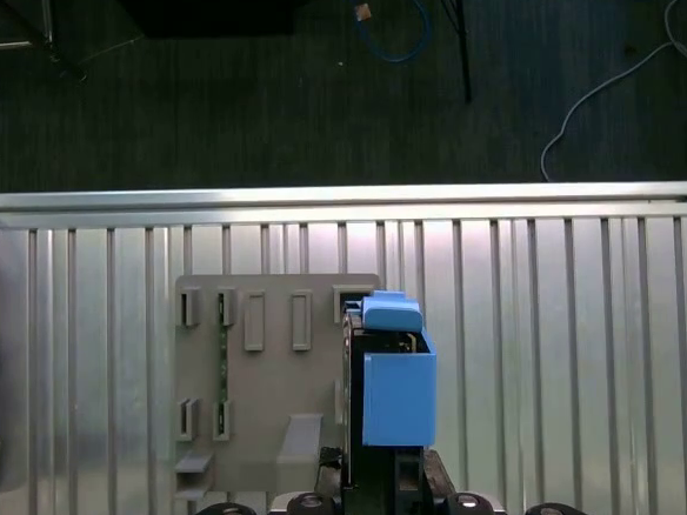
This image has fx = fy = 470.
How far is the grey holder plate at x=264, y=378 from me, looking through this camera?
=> About 46.3 cm from the camera.
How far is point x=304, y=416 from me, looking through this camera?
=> About 46.2 cm from the camera.
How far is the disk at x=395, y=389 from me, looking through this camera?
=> About 11.8 cm from the camera.
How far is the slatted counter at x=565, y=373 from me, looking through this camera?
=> About 47.6 cm from the camera.
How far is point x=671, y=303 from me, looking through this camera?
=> About 48.1 cm from the camera.
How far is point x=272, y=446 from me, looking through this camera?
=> About 46.0 cm from the camera.
